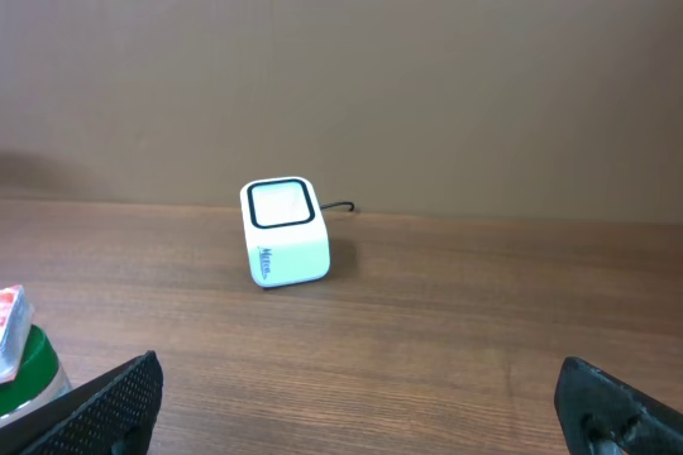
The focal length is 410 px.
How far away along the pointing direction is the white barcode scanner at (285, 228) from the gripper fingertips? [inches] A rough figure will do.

I'd say 13 in.

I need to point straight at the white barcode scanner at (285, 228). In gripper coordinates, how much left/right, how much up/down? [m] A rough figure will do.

Go 0.08 m to the left and 0.12 m down.

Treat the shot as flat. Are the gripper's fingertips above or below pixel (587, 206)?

In the shot, the gripper's fingertips are below pixel (587, 206).

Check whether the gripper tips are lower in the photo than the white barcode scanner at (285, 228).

Yes.

